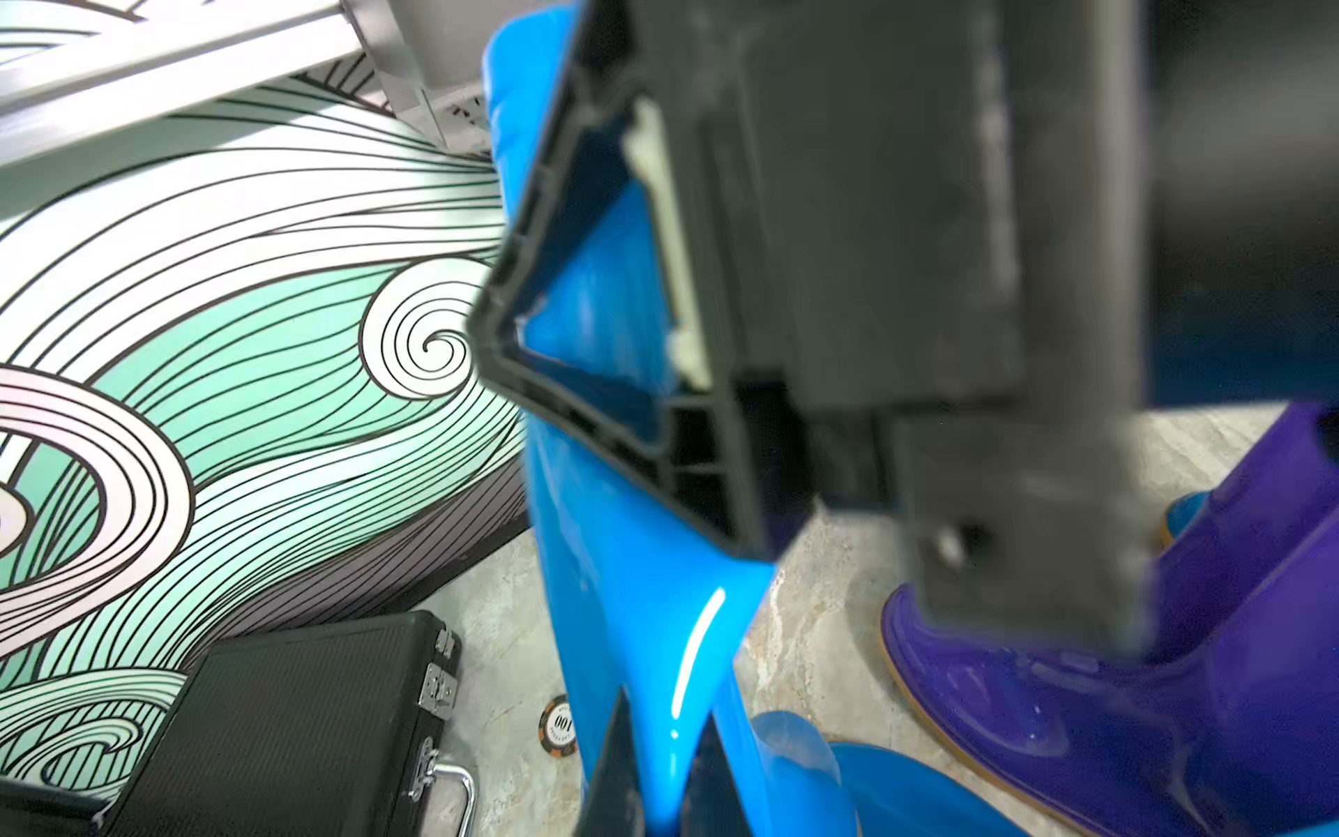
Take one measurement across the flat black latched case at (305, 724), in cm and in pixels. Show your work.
Physical span ≈ 21.3 cm
Edges: (164, 724), (445, 724)
Span in the image = 445 - 164 = 281 px
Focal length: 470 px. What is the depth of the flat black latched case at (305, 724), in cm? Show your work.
Distance from the camera = focal length * physical span / span in the image = 470 * 21.3 / 281 = 35.6 cm
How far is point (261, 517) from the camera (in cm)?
38.0
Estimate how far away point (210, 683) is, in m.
0.37
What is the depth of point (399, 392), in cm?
39.5
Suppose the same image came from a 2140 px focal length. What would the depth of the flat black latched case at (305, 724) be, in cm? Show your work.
Distance from the camera = focal length * physical span / span in the image = 2140 * 21.3 / 281 = 162.2 cm
